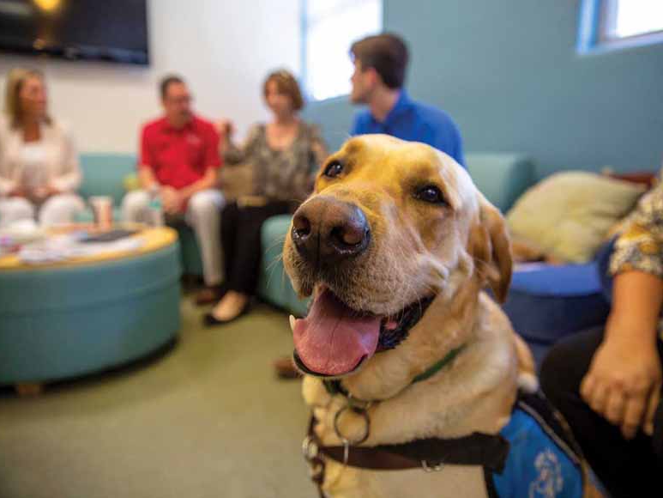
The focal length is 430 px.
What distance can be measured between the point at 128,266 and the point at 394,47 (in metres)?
1.46

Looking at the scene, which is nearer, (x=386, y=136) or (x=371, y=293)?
(x=371, y=293)

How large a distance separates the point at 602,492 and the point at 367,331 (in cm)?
76

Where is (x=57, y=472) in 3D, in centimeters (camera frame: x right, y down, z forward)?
(-89, 72, 140)

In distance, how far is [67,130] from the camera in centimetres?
318

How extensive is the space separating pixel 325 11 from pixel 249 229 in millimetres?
3488

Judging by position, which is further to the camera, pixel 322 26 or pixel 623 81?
pixel 322 26

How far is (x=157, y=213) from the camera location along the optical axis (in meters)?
2.90

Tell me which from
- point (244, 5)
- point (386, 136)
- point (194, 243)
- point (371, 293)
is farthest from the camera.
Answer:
point (244, 5)

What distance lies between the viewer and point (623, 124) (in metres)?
2.21

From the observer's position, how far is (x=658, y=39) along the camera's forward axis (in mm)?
2075

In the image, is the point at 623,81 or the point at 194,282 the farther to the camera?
the point at 194,282

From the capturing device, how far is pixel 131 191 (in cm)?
357

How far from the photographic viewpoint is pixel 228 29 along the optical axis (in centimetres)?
487

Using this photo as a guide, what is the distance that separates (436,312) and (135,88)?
4.55 m

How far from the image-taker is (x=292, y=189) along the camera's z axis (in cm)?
304

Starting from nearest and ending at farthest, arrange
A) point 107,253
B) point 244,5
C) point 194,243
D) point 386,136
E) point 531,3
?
point 386,136
point 107,253
point 531,3
point 194,243
point 244,5

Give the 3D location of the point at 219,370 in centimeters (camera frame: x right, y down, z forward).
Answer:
(-54, 58, 206)

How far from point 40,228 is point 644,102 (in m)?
3.17

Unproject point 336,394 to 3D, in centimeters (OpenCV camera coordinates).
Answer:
(1, 29, 86)

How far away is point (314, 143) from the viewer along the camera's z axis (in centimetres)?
305

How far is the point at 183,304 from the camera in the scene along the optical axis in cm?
298

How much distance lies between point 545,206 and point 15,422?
248cm
